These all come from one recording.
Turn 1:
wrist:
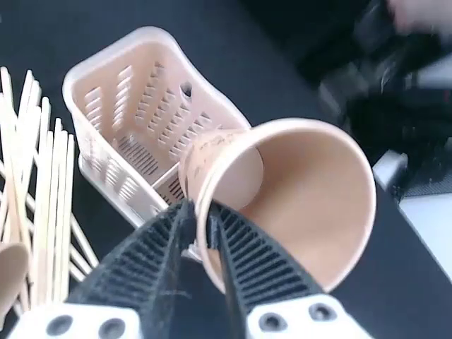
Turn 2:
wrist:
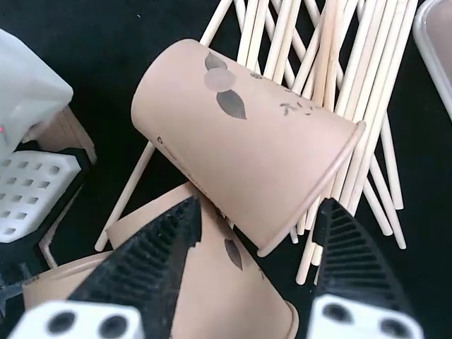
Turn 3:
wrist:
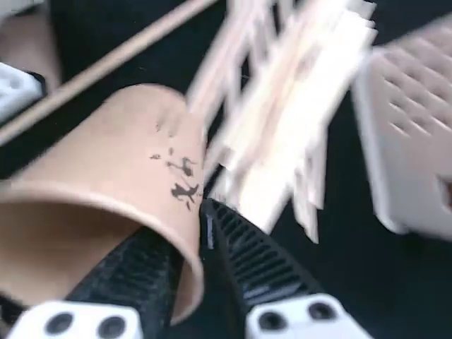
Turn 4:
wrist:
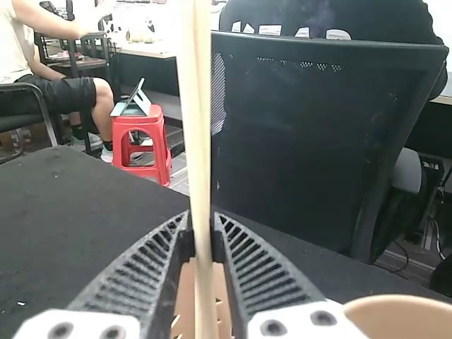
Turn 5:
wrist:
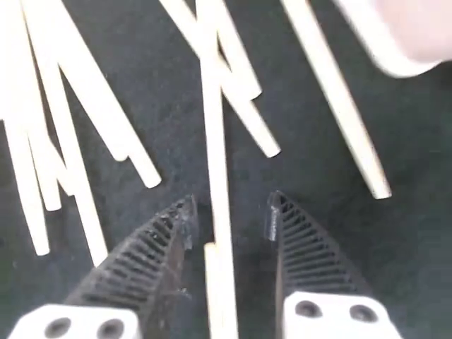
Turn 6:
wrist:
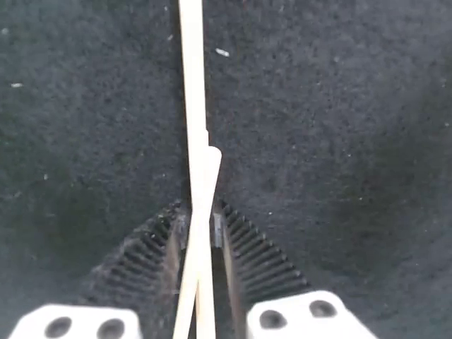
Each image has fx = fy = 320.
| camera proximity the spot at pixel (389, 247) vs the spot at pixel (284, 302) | spot at pixel (284, 302) |
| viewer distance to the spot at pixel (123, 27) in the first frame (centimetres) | 35.5 |
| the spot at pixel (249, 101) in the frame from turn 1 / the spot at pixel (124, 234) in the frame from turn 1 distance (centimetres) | 21.0 |
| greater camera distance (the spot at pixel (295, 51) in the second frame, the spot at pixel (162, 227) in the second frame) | spot at pixel (295, 51) in the second frame |
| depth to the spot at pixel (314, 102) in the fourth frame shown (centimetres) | 51.7 |
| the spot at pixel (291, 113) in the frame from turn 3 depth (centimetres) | 22.2 |
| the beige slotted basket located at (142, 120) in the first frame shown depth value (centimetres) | 32.4 |
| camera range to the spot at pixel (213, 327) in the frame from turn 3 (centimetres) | 21.5 |
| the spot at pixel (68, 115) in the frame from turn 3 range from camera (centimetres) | 18.9 |
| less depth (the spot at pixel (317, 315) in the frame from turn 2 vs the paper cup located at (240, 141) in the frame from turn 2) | spot at pixel (317, 315) in the frame from turn 2 |
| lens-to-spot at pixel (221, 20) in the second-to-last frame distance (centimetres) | 11.7 |
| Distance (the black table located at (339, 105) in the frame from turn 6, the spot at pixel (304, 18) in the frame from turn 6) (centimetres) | 2.9 |
